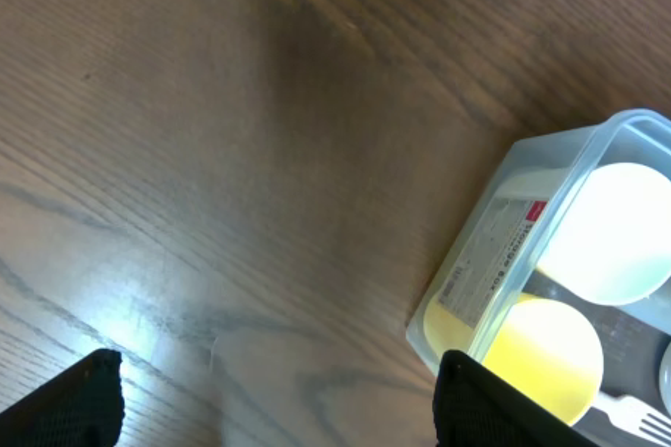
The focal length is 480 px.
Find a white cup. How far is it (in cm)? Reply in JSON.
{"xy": [614, 249], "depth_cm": 24.8}
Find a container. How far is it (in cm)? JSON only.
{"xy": [484, 274], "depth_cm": 26.7}
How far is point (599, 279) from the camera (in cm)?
25.0
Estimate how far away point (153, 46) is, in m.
0.297
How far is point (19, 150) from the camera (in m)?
0.295
